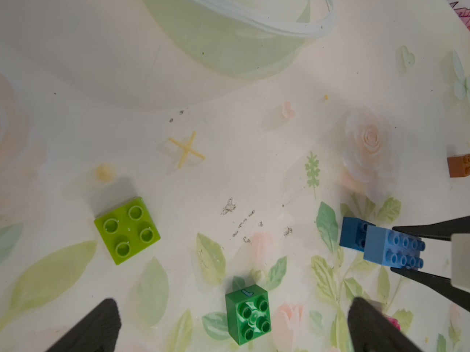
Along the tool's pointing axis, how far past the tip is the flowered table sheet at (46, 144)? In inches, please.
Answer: 3.6 inches along the approach axis.
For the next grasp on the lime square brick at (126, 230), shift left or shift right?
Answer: My answer: left.
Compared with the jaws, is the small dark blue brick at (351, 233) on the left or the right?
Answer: For the small dark blue brick at (351, 233), it's right.
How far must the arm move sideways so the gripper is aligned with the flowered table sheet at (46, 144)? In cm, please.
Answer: Maybe 12.6 centimetres left.
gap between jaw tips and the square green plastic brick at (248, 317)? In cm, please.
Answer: The gap is 11.6 centimetres.
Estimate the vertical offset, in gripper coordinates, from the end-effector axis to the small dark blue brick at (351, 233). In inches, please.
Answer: The up/down move of the end effector in its own frame that lines it up with the small dark blue brick at (351, 233) is 3.5 inches down.
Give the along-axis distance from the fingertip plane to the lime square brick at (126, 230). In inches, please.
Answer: 2.7 inches ahead.
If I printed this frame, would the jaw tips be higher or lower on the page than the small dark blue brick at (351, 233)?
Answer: In the frame, the jaw tips appear lower than the small dark blue brick at (351, 233).
